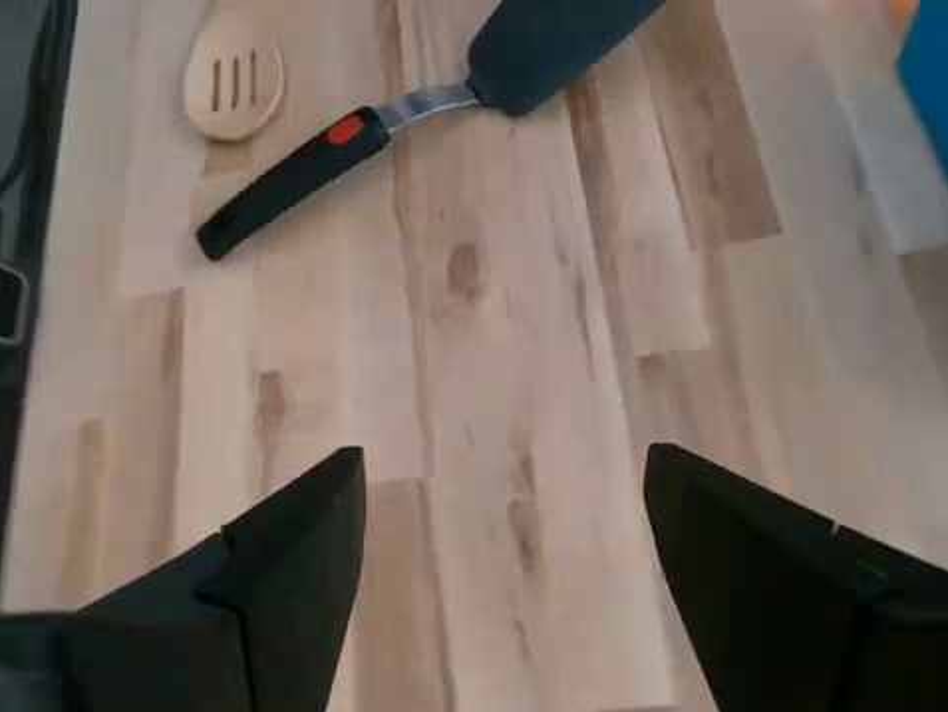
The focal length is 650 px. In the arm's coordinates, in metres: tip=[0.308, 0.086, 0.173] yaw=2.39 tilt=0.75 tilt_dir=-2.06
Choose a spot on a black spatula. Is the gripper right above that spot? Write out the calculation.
Black spatula: pixel (543, 38)
Where the gripper would land: (586, 546)
Offset right in the picture ≈ -0.004 m
Offset up in the picture ≈ 0.255 m
Picture right, in the arm's axes = (cos(yaw), sin(yaw)) = (cos(2.39), sin(2.39)) = (-0.731, 0.683)
Picture up, in the arm's axes = (-sin(yaw), cos(yaw)) = (-0.683, -0.731)
Move = offset right × picture right + offset up × picture up = -0.004 × (-0.731, 0.683) + 0.255 × (-0.683, -0.731) = (-0.171, -0.189) m
Goal = tip + move = (0.308, 0.086) + (-0.171, -0.189) = (0.137, -0.103) m
Distance to move = √((-0.171)² + (-0.189)²) = 0.255 m
Lined up (within 0.02 m)? 0.255 ≥ 0.02, so no
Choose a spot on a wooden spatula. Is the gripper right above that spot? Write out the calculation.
Wooden spatula: pixel (233, 80)
Where the gripper would land: (586, 546)
Offset right in the picture ≈ -0.197 m
Offset up in the picture ≈ 0.278 m
Picture right, in the arm's axes = (cos(yaw), sin(yaw)) = (cos(2.39), sin(2.39)) = (-0.731, 0.683)
Picture up, in the arm's axes = (-sin(yaw), cos(yaw)) = (-0.683, -0.731)
Move = offset right × picture right + offset up × picture up = -0.197 × (-0.731, 0.683) + 0.278 × (-0.683, -0.731) = (-0.046, -0.338) m
Goal = tip + move = (0.308, 0.086) + (-0.046, -0.338) = (0.262, -0.252) m
Distance to move = √((-0.046)² + (-0.338)²) = 0.341 m
Lined up (within 0.02 m)? 0.341 ≥ 0.02, so no
